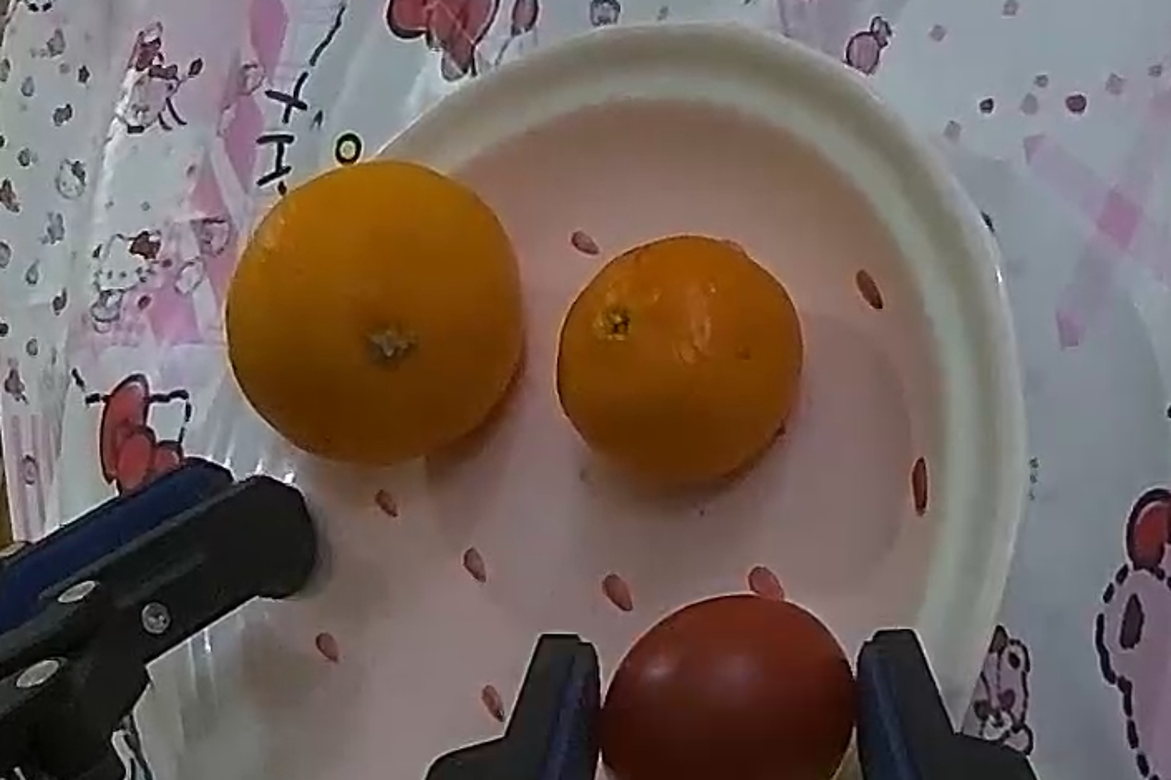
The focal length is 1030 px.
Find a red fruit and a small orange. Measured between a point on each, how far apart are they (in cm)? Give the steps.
Red fruit: pixel (732, 714), depth ≈ 10.8 cm
Small orange: pixel (682, 355), depth ≈ 16.4 cm
Gap across the image ≈ 4.2 cm
Depth gap = 16.4 - 10.8 = 5.6 cm
Straight-line distance = √(gap across the image² + depth gap²) = √(4.2² + 5.6²) = 7.0 cm
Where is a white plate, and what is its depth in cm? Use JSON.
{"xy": [969, 364], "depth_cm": 14.6}
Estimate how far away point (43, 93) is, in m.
0.357
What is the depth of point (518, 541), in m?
0.206
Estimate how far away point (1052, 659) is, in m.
0.140
